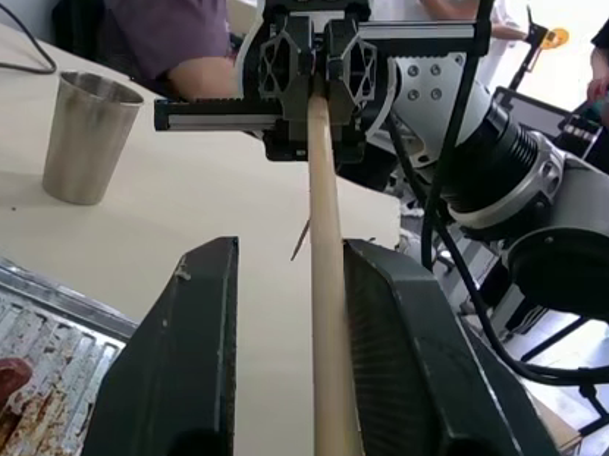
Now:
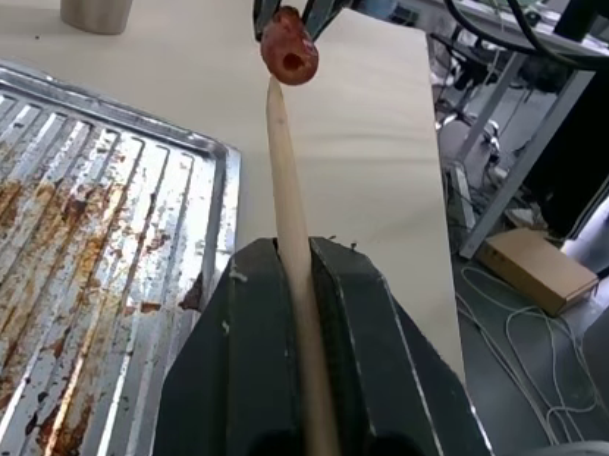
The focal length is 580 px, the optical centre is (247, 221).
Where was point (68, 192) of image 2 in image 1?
[4, 403]
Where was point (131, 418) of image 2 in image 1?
out of view
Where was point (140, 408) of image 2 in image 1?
out of view
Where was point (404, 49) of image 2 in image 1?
[377, 218]
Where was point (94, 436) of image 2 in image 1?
out of view
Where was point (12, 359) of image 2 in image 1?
out of view
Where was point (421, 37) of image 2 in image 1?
[396, 203]
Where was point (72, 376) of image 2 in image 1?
out of view
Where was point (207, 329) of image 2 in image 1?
on the gripper
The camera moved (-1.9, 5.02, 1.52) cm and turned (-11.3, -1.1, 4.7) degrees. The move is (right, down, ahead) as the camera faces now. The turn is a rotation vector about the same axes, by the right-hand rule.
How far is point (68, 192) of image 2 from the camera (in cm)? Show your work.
Match in image 1: (4, 403)
Lens distortion: small
Without the rotation = (4, 403) rotated by (11.3, 1.1, -4.7) degrees = (37, 300)
Parallax in y = 300 - 192 = 108 px
Pixels from centre = 300 - 221 = 79 px
Depth = (focal length * move down - pixels from centre * move ahead) / parallax = (580 * 5.02 - 79 * 1.52) / 108 = (2911.6 - 120.08) / 108 = 2791.52 / 108 = 25.8 cm
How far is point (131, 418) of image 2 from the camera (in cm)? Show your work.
Match in image 1: out of view, so can't triangulate
Depth by eye ≈ 17.1 cm
